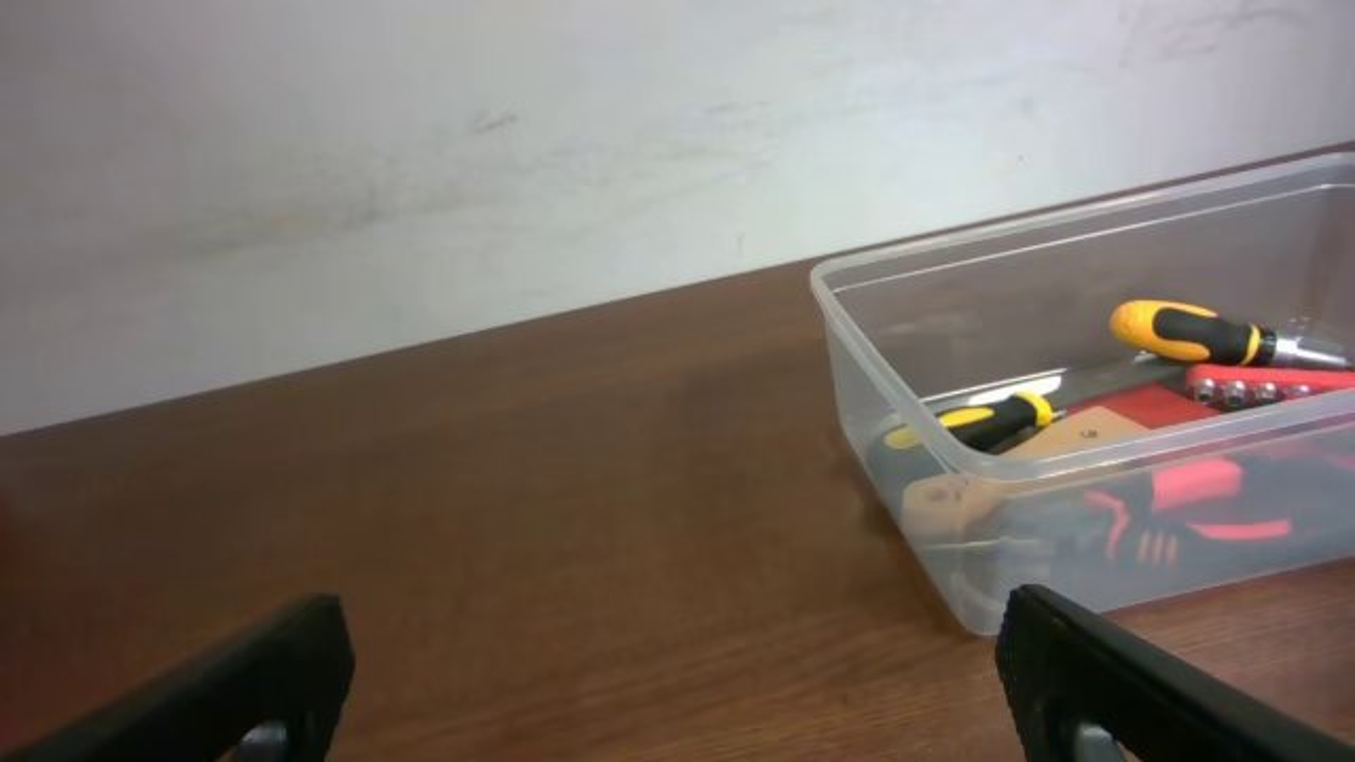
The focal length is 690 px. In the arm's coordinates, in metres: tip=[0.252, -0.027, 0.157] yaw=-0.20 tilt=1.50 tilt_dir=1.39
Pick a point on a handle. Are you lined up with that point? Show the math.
Handle: at (1173, 329)
Going straight down, the gripper lands: below the picture
Offset right in the picture ≈ 0.253 m
Offset up in the picture ≈ 0.276 m
Picture right, in the arm's axes = (cos(yaw), sin(yaw)) = (cos(-0.20), sin(-0.20)) = (0.980, -0.199)
Picture up, in the arm's axes = (-sin(yaw), cos(yaw)) = (0.199, 0.980)
Move = offset right × picture right + offset up × picture up = 0.253 × (0.980, -0.199) + 0.276 × (0.199, 0.980) = (0.303, 0.220) m
New position = tip + move = (0.252, -0.027) + (0.303, 0.220) = (0.555, 0.193) m
Distance to move = √(0.303² + 0.220²) = 0.374 m
Lined up (within 0.02 m)? 0.374 ≥ 0.02, so no
